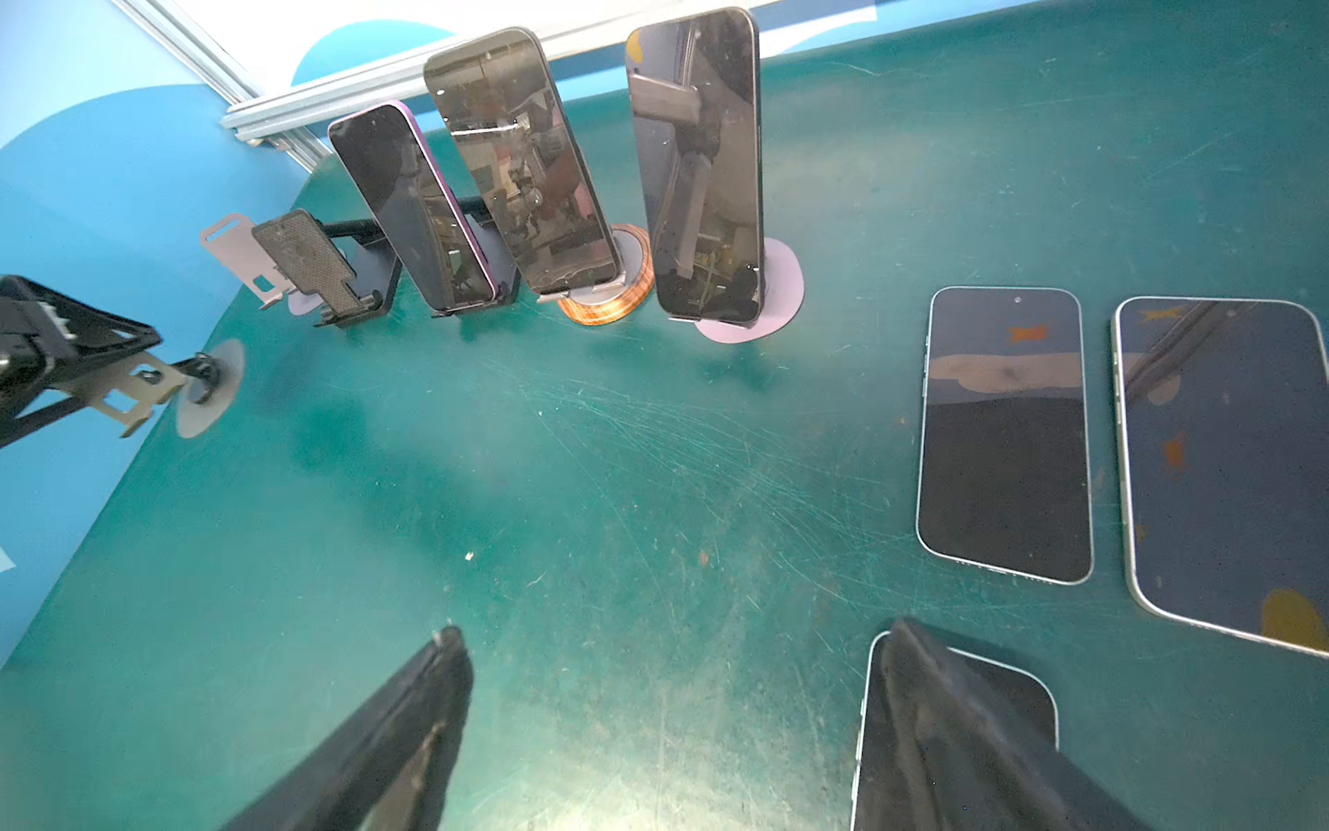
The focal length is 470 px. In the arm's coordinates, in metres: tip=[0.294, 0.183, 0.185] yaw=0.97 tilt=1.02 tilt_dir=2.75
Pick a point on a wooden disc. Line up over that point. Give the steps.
Wooden disc: pixel (611, 305)
Spot straight below the gripper: (774, 657)
Error right in the image ≈ -0.097 m
Error up in the image ≈ 0.227 m
Image right, in the arm's axes = (cos(yaw), sin(yaw)) = (cos(0.97), sin(0.97)) = (0.565, 0.825)
Image up, in the arm's axes = (-sin(yaw), cos(yaw)) = (-0.825, 0.565)
Move = error right × image right + error up × image up = -0.097 × (0.565, 0.825) + 0.227 × (-0.825, 0.565) = (-0.242, 0.048) m
Target = tip + move = (0.294, 0.183) + (-0.242, 0.048) = (0.052, 0.231) m
Length of the move = √((-0.242)² + 0.048²) = 0.247 m
Lined up before moving (within 0.02 m)? 0.247 ≥ 0.02, so no
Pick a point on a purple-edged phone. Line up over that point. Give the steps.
Purple-edged phone: pixel (410, 208)
Spot straight below the gripper: (774, 657)
Error right in the image ≈ -0.232 m
Error up in the image ≈ 0.285 m
Image right, in the arm's axes = (cos(yaw), sin(yaw)) = (cos(0.97), sin(0.97)) = (0.565, 0.825)
Image up, in the arm's axes = (-sin(yaw), cos(yaw)) = (-0.825, 0.565)
Move = error right × image right + error up × image up = -0.232 × (0.565, 0.825) + 0.285 × (-0.825, 0.565) = (-0.366, -0.030) m
Target = tip + move = (0.294, 0.183) + (-0.366, -0.030) = (-0.072, 0.153) m
Length of the move = √((-0.366)² + (-0.030)²) = 0.367 m
Lined up before moving (within 0.02 m)? 0.367 ≥ 0.02, so no
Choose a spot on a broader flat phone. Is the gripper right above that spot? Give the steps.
Broader flat phone: pixel (1222, 468)
Spot straight below the gripper: (774, 657)
Error right in the image ≈ 0.207 m
Error up in the image ≈ 0.067 m
Image right, in the arm's axes = (cos(yaw), sin(yaw)) = (cos(0.97), sin(0.97)) = (0.565, 0.825)
Image up, in the arm's axes = (-sin(yaw), cos(yaw)) = (-0.825, 0.565)
Move = error right × image right + error up × image up = 0.207 × (0.565, 0.825) + 0.067 × (-0.825, 0.565) = (0.062, 0.209) m
Target = tip + move = (0.294, 0.183) + (0.062, 0.209) = (0.356, 0.392) m
Length of the move = √(0.062² + 0.209²) = 0.218 m
Lined up (within 0.02 m)? 0.218 ≥ 0.02, so no
